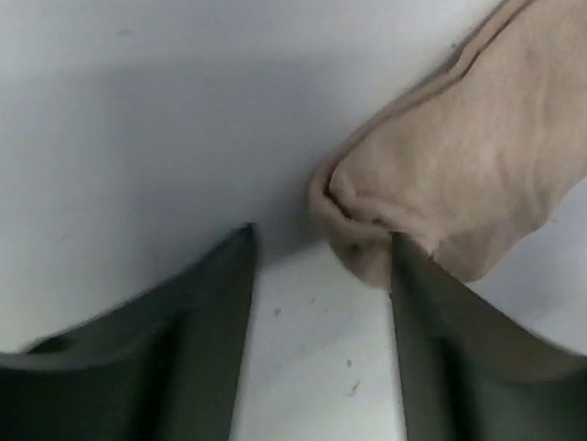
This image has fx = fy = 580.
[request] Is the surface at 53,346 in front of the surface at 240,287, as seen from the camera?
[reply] Yes.
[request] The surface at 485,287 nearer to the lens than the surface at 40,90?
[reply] No.
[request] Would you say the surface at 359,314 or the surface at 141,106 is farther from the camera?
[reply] surface at 359,314
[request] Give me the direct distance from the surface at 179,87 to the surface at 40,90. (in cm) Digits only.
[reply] 2.7
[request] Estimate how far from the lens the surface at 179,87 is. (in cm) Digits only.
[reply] 12.5
